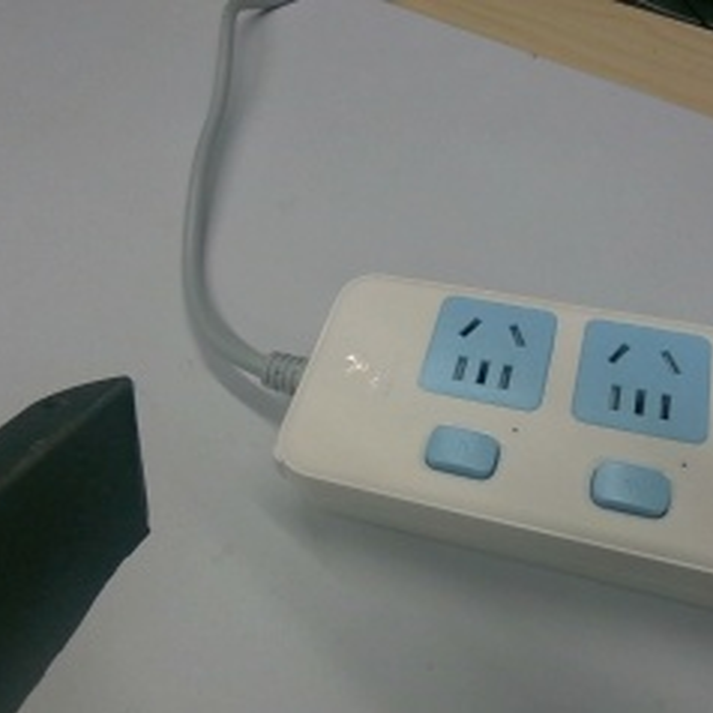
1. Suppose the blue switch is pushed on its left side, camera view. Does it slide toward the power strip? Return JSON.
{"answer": "yes"}
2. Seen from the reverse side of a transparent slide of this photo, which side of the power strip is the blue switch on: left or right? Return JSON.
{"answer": "right"}
